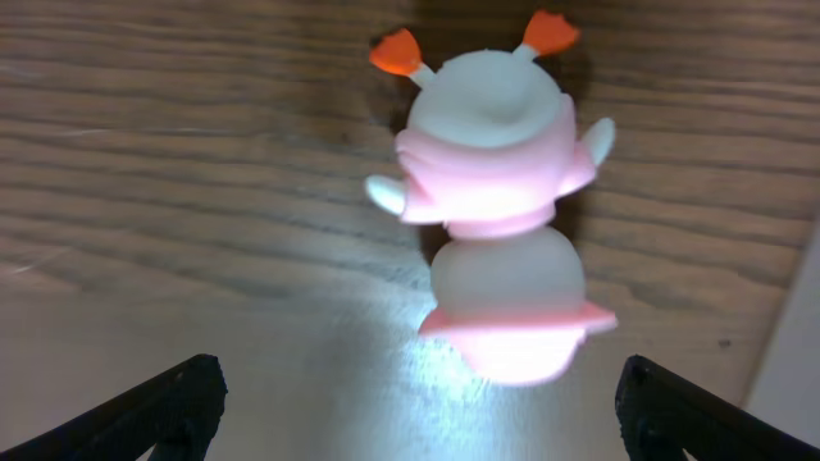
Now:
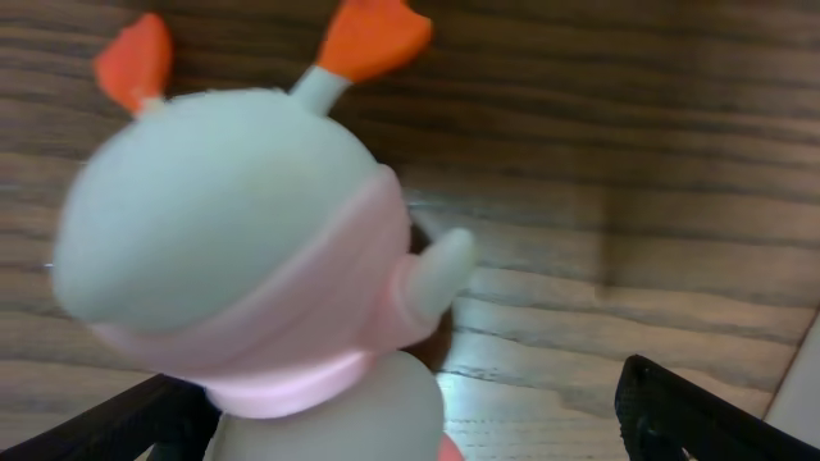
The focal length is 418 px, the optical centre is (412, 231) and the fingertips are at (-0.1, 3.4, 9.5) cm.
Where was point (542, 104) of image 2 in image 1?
[623, 79]
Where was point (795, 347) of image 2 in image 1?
[798, 251]
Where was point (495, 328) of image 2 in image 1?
[587, 234]
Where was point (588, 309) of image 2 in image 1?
[650, 220]
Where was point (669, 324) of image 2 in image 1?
[709, 233]
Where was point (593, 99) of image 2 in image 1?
[655, 75]
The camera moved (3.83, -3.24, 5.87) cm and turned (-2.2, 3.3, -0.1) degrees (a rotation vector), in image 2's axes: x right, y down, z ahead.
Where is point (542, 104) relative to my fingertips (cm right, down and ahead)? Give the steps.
Same point in image 1: (623, 79)
Lens distortion: small
Corrected for the turn = (623, 79) rotated by (2.2, -3.3, 0.1) degrees = (597, 65)
Parallax in x = 597 − 542 = 55 px
Pixels from centre = 597 − 412 = 185 px
Depth = (focal length × move right − pixels from centre × move ahead) ÷ parallax = (418 × 3.83 − 185 × 5.87) ÷ 55 = (1600.94 − 1085.95) ÷ 55 = 514.99 ÷ 55 = 9.4 cm
Right of the camera = (x − centre x) × depth ÷ focal length = (542 − 412) × 9.4 ÷ 418 = 2.9 cm
Down from the camera = (y − centre y) × depth ÷ focal length = (104 − 231) × 9.4 ÷ 418 = -2.9 cm
From the fingertips = (right, down, depth) − fingertips = (2.9, -2.9, 9.4) − (-0.1, 3.4, 9.5) = (3.0, -6.3, -0.1) cm
Between the fingers? no
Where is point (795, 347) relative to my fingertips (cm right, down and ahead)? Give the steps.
Same point in image 1: (798, 251)
Lens distortion: small
Corrected for the turn = (798, 251) rotated by (2.2, -3.3, 0.1) degrees = (755, 235)
Parallax in y = 235 − 347 = -112 px
Pixels from centre = 235 − 231 = 4 px
Depth = (focal length × move down − pixels from centre × move ahead) ÷ parallax = (418 × (-3.24) − 4 × 5.87) ÷ (-112) = (-1354.32 − 23.48) ÷ (-112) = -1377.8 ÷ (-112) = 12.3 cm
Right of the camera = (x − centre x) × depth ÷ focal length = (795 − 412) × 12.3 ÷ 418 = 11.3 cm
Down from the camera = (y − centre y) × depth ÷ focal length = (347 − 231) × 12.3 ÷ 418 = 3.4 cm
From the fingertips = (right, down, depth) − fingertips = (11.3, 3.4, 12.3) − (-0.1, 3.4, 9.5) = (11.4, 0.0, 2.8) cm
Between the fingers? no
